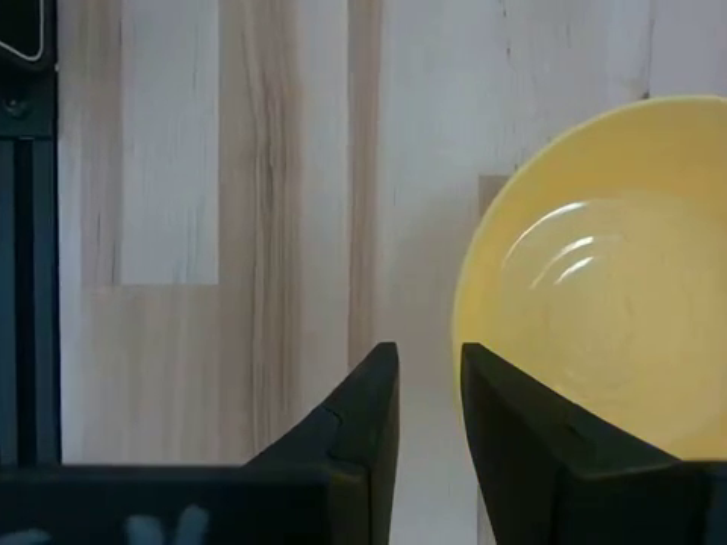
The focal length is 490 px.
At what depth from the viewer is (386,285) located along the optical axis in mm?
164

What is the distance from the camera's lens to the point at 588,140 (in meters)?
0.121

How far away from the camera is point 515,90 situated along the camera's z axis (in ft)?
0.531

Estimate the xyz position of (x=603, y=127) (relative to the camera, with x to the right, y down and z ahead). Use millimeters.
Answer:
(59, -36, 118)

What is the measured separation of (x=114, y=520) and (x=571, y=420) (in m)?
0.057

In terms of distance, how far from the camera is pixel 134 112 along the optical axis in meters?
0.166

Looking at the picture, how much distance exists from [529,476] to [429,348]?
0.097 meters

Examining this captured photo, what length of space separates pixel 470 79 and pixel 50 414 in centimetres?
18.0

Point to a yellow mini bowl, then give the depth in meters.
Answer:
[623,288], 0.159 meters

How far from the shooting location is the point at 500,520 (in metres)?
0.079

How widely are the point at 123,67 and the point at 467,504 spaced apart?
0.613 feet

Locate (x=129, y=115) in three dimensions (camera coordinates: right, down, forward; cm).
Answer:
(-7.8, -5.2, 16.6)

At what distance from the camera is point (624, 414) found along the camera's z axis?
0.158 meters

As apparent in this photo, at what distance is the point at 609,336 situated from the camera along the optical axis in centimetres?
15.9

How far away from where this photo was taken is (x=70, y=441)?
16.8 cm
